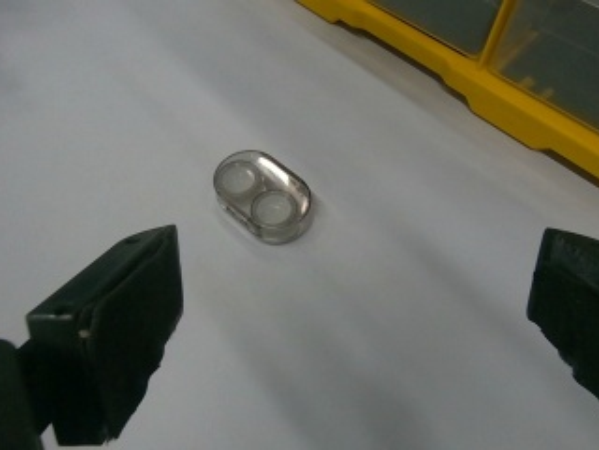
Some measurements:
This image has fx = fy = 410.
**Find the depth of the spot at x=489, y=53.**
Approx. 0.253 meters

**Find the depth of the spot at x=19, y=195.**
Approx. 0.261 meters

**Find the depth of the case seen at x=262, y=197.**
Approx. 0.231 meters

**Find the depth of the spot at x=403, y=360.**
Approx. 0.200 meters

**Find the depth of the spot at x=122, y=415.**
Approx. 0.068 meters

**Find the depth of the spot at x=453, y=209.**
Approx. 0.242 meters

